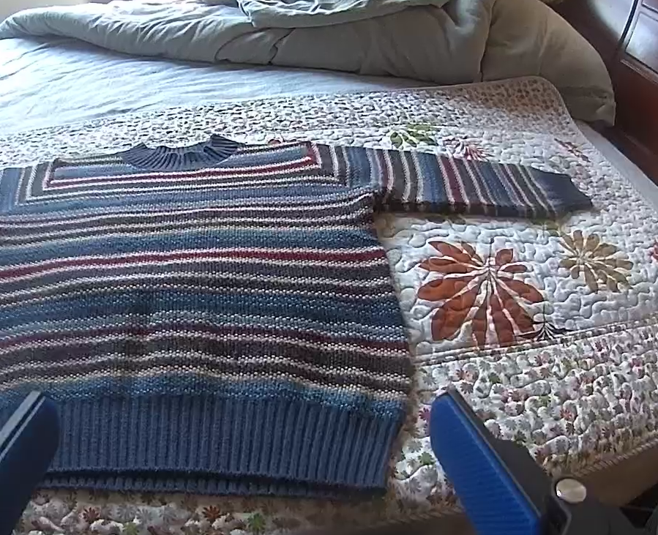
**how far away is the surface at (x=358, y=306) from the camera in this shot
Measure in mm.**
469 mm

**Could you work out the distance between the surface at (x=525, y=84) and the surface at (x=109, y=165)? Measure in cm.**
90.1 cm

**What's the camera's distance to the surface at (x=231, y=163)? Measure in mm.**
656 mm

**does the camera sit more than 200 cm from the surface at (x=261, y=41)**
no

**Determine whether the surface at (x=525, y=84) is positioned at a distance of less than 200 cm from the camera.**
yes

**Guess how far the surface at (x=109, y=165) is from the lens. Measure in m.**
0.642 m

